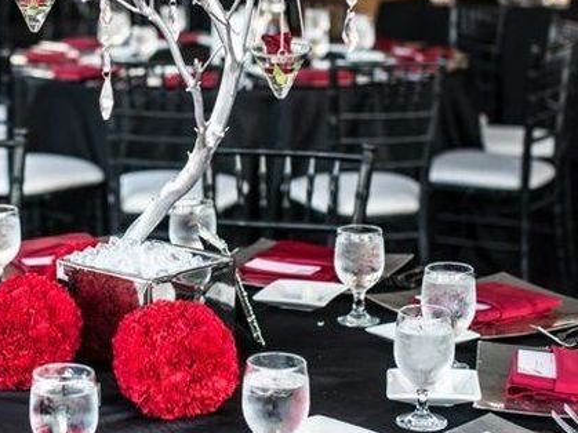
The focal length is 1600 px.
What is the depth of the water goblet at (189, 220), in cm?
294.3
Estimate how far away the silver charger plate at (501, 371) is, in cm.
254.9
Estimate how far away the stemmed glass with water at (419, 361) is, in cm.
229.3
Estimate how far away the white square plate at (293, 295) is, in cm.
302.3
